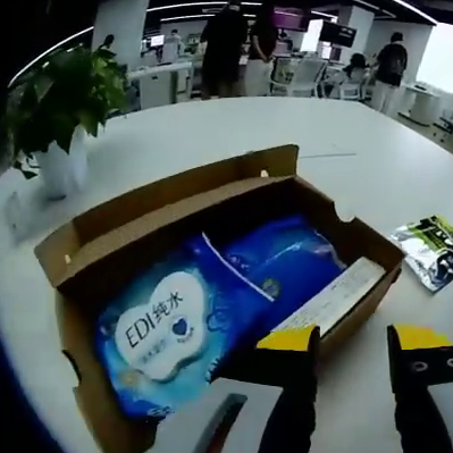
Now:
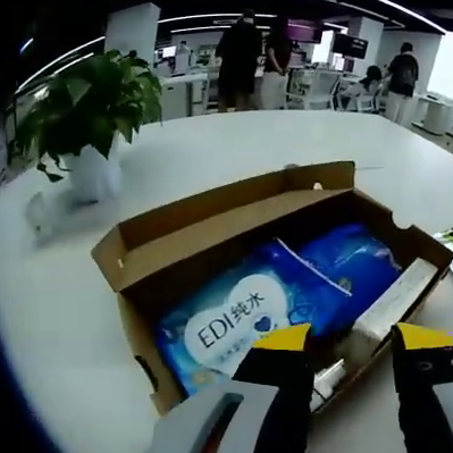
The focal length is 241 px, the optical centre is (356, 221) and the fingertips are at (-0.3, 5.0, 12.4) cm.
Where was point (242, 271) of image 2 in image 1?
[167, 268]
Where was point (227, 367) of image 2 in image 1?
[149, 368]
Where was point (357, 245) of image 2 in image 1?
[290, 241]
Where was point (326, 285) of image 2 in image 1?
[246, 287]
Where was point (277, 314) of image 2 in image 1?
[194, 317]
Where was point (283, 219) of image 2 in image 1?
[209, 210]
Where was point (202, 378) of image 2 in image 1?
[129, 378]
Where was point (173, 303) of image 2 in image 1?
[108, 299]
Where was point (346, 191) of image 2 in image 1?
[286, 178]
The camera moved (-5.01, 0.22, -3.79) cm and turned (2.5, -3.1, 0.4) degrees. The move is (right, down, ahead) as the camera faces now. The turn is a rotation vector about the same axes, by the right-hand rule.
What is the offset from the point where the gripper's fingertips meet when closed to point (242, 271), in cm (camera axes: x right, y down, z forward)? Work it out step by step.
In image 1: (167, 268)
Lens distortion: too large to triangulate
Depth by eye ≈ 20.6 cm
Right of the camera ≈ -10.7 cm
Down from the camera ≈ 4.8 cm
From the fingertips = (right, down, depth) - fingertips = (-10.7, 4.8, 20.6) - (-0.3, 5.0, 12.4) = (-10.4, -0.2, 8.2) cm
Between the fingers? no
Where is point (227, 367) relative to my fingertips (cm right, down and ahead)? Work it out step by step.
In image 1: (149, 368)
Lens distortion: too large to triangulate
Depth by eye ≈ 14.8 cm
Right of the camera ≈ -10.4 cm
Down from the camera ≈ 11.9 cm
From the fingertips = (right, down, depth) - fingertips = (-10.4, 11.9, 14.8) - (-0.3, 5.0, 12.4) = (-10.1, 6.9, 2.4) cm
Between the fingers? no
